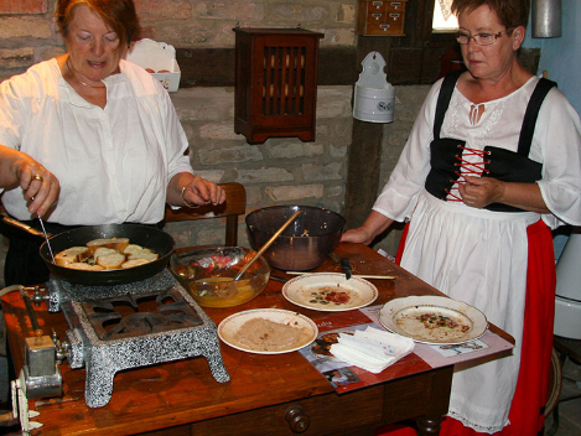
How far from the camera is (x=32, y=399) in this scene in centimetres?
157

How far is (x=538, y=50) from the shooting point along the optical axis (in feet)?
13.1

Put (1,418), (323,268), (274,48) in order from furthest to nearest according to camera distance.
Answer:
(274,48)
(323,268)
(1,418)

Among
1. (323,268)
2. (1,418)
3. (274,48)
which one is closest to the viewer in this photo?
(1,418)

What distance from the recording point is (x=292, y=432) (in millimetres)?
1780

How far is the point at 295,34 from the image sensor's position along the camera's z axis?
336cm

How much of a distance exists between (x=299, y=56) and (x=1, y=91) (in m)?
1.52

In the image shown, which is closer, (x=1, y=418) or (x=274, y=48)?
(x=1, y=418)

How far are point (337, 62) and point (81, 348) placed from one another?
250cm

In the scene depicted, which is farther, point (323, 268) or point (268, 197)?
point (268, 197)

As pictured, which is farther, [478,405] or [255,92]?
[255,92]

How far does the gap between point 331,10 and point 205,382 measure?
8.09 feet

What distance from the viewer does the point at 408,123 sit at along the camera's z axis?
394 centimetres

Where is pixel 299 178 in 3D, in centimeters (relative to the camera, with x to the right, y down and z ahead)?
(5, -22, 386)

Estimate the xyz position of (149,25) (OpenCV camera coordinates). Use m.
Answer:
(-0.67, -0.91, 3.23)

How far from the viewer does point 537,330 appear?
8.43 feet

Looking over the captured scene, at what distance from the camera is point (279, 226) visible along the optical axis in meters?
2.41

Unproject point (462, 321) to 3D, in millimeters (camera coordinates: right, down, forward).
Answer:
(505, 303, 2027)

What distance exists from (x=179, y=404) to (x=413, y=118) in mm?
2721

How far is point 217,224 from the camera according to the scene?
3769 millimetres

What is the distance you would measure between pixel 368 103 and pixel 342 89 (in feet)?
0.69

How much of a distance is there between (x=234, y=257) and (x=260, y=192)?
1.54m

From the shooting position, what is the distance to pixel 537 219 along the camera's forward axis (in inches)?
101
